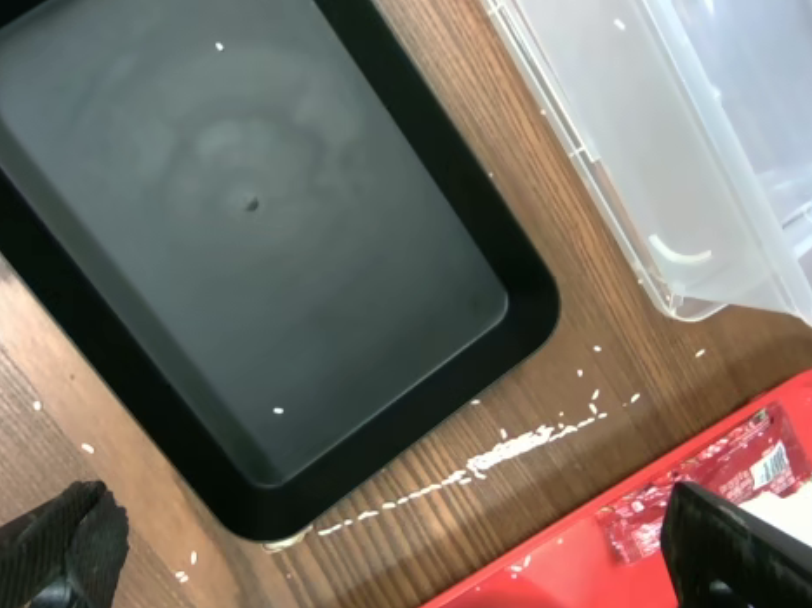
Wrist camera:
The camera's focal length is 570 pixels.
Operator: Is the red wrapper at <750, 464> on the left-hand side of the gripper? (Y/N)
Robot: N
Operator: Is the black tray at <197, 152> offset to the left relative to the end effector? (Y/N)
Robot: Y
